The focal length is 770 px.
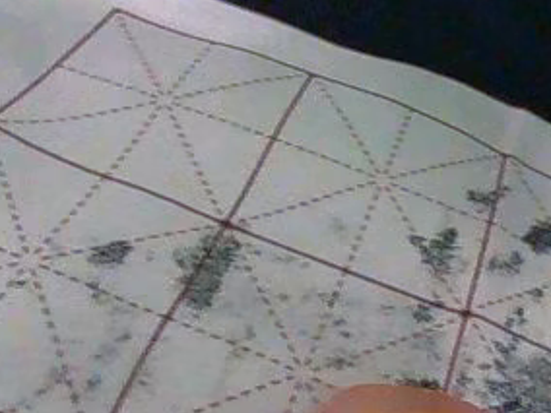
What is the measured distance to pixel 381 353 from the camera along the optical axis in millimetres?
270

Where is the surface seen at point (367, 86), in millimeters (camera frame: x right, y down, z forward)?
(45, -58, 369)

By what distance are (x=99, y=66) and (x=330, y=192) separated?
116mm

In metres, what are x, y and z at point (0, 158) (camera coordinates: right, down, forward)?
(-0.100, -0.017, 0.304)

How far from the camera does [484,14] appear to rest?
17.06 inches

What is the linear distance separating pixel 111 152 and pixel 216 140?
0.04 meters

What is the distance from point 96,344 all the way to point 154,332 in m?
0.02

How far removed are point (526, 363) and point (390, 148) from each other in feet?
0.38

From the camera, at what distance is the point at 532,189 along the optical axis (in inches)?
13.38

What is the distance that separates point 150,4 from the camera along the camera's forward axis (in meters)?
0.39

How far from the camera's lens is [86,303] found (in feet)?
0.88

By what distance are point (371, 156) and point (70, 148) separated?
12.2cm

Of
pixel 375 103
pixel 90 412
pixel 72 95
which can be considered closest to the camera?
pixel 90 412

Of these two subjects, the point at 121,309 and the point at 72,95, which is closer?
the point at 121,309

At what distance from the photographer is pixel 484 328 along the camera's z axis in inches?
11.14

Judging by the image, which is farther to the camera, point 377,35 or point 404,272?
point 377,35

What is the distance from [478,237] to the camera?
313 mm

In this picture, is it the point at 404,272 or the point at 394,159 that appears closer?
the point at 404,272

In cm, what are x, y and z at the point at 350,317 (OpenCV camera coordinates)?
(2.8, 4.1, 27.9)

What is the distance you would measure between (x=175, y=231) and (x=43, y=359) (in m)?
0.07

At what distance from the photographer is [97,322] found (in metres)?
0.26

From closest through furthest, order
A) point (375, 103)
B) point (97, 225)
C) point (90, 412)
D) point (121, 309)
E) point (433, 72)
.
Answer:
1. point (90, 412)
2. point (121, 309)
3. point (97, 225)
4. point (375, 103)
5. point (433, 72)

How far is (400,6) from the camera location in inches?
16.63
